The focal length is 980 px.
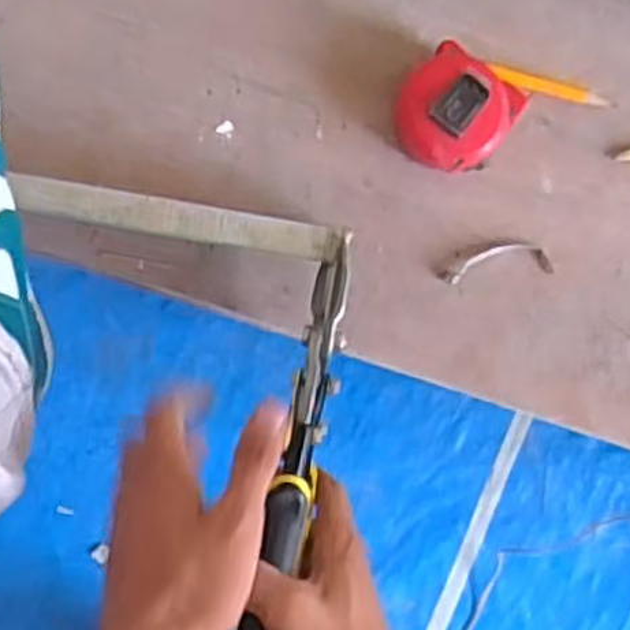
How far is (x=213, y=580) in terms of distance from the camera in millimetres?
427

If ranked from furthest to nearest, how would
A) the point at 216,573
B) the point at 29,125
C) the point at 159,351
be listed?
the point at 159,351 > the point at 29,125 > the point at 216,573

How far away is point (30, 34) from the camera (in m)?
0.560

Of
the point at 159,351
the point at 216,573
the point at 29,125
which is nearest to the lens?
the point at 216,573

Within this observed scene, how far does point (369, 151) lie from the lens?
0.577 metres

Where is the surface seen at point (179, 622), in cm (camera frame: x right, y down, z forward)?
(-5.8, 13.1, 41.6)

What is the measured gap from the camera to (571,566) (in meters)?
1.346

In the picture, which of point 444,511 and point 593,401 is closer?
point 593,401

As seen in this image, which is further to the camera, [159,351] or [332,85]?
[159,351]

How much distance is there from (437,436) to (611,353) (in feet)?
2.481

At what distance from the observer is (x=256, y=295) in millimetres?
575

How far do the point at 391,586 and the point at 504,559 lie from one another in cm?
16.0

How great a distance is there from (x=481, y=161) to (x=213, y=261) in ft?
0.538

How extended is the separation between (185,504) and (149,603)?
0.047 meters

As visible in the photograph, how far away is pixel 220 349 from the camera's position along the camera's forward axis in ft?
4.233

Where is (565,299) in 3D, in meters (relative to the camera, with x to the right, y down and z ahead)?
(0.151, -0.009, 0.584)

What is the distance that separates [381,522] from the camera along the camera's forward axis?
1320 mm

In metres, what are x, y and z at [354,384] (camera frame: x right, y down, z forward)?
(0.053, 0.093, 1.303)

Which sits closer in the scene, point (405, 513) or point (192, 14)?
point (192, 14)

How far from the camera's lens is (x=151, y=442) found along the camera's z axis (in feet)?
1.607

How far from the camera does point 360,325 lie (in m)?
0.586

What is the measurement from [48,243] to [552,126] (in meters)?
0.307

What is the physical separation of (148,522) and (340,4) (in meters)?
0.319
